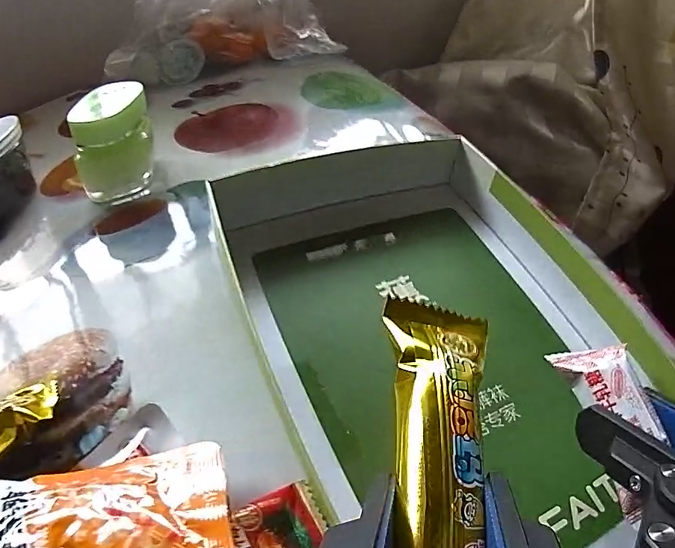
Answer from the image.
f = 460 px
Along the camera's viewing axis, the spot at pixel <434, 259> is 23.4 centimeters out.
The depth at the spot at pixel <422, 493> is 9.4 centimeters.
In camera coordinates, the spot at pixel <549, 175> has a depth of 53.7 centimeters.
Looking through the camera, the spot at pixel <335, 22> is about 57.1 centimeters away.
The range from the camera to the spot at pixel <138, 192> is 28.2 centimeters.
The z-distance from the camera to the spot at pixel <542, 265> is 21.9 centimeters.
Measured from the camera, the spot at pixel <418, 99> is 59.9 centimeters away.
The real-world distance between the spot at pixel <434, 259> and the spot at pixel <335, 22> is approximately 48.6 centimeters.
